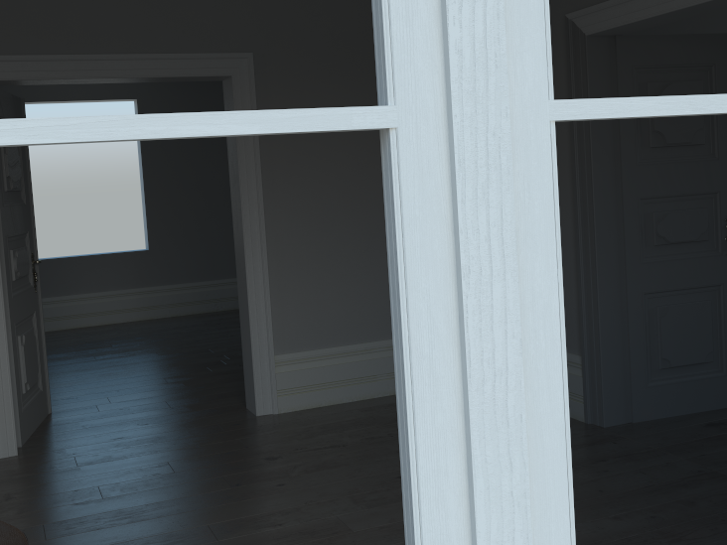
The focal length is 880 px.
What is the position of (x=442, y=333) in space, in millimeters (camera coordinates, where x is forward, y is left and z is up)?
(722, -64, -49)

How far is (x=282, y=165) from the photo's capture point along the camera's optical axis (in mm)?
5367

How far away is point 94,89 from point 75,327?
101 inches

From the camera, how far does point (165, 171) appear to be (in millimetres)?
9689

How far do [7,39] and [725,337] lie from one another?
428 centimetres

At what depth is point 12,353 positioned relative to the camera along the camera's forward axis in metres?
4.97

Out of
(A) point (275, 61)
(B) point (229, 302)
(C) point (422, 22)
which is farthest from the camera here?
(B) point (229, 302)

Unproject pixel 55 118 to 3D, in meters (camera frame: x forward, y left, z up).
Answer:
(0.59, 0.21, 0.11)

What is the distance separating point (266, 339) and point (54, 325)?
4771 millimetres

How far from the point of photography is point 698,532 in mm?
3399

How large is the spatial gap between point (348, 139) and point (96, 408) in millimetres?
2434

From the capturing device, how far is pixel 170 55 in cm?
501

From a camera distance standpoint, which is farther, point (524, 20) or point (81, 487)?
point (81, 487)

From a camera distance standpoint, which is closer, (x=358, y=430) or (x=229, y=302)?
(x=358, y=430)

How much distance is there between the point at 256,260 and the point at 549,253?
183 inches

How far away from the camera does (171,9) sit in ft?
16.5

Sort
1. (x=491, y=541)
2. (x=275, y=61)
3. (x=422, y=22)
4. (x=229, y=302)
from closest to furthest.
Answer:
(x=422, y=22) → (x=491, y=541) → (x=275, y=61) → (x=229, y=302)

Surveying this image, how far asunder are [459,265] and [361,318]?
195 inches

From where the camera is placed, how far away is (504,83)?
719 mm

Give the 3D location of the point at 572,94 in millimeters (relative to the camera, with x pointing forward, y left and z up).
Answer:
(4670, -1105, 942)

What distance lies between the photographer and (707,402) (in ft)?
16.3

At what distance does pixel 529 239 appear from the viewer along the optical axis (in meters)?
0.75
